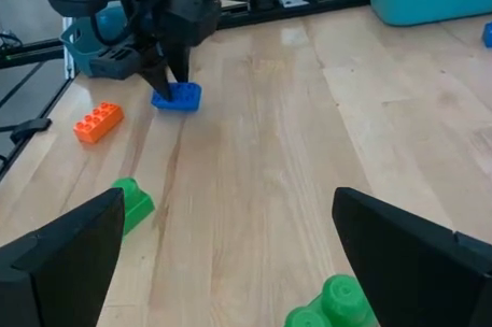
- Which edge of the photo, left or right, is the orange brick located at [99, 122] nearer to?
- Left.
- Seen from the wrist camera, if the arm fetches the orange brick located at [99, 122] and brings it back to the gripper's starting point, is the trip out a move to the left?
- Yes.
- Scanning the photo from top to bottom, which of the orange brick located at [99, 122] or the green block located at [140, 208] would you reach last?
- The green block.
